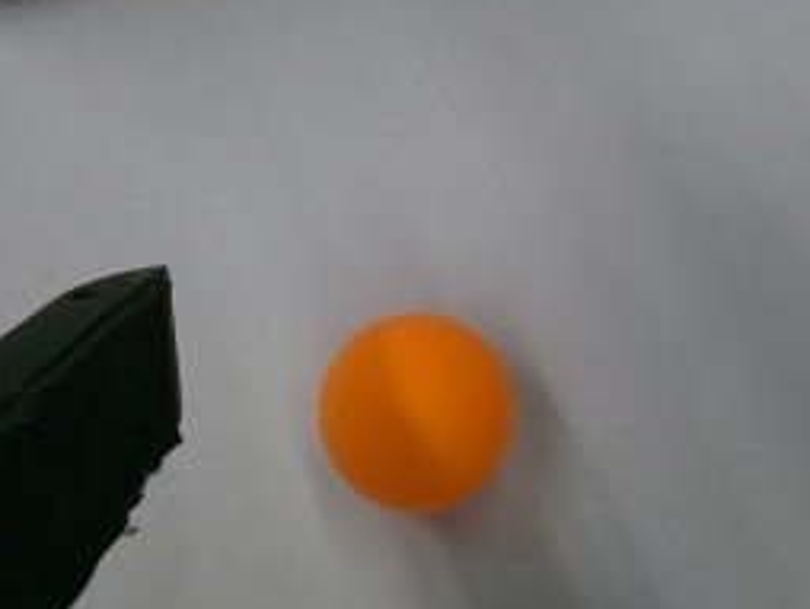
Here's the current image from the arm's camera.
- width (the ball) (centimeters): 3.8
